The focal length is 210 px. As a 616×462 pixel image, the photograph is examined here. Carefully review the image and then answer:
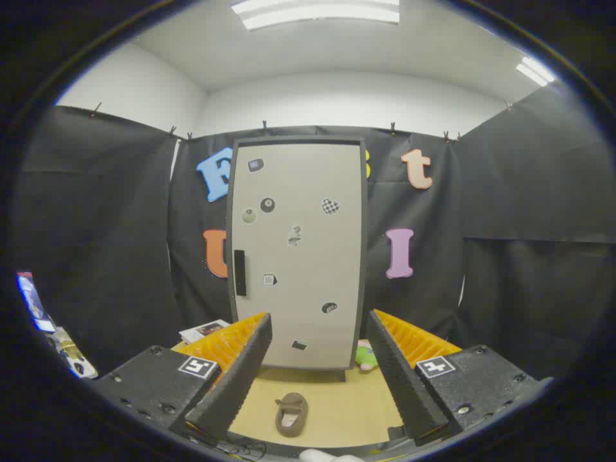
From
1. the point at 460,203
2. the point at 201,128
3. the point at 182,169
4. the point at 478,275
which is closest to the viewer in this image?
the point at 478,275

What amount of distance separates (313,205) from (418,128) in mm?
1239

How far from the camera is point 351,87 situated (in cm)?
129.6

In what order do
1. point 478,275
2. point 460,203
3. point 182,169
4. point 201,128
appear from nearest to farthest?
point 478,275 < point 460,203 < point 182,169 < point 201,128

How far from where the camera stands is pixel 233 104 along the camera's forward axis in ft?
4.749

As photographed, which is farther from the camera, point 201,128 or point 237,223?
point 201,128

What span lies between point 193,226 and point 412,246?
1.303m

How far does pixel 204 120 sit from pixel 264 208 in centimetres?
160.8

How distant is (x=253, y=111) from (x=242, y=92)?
1.356 feet

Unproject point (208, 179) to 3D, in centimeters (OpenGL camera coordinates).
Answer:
(-62.1, 37.3, -117.2)

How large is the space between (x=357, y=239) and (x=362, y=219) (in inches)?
2.61

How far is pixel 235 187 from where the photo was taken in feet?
1.969

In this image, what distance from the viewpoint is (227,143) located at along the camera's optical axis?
1.181 meters

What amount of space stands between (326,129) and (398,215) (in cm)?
73.1

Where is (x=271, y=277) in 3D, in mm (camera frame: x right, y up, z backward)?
(-106, -151, -580)

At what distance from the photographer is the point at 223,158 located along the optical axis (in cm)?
116.4

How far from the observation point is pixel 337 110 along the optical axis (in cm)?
128.1

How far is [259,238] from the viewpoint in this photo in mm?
587

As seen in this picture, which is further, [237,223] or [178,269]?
[178,269]

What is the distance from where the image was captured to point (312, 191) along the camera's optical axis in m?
0.579

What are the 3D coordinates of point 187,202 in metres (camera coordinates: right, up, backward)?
(-0.762, 0.214, -1.170)

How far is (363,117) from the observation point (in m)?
1.245

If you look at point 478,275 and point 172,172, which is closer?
point 478,275
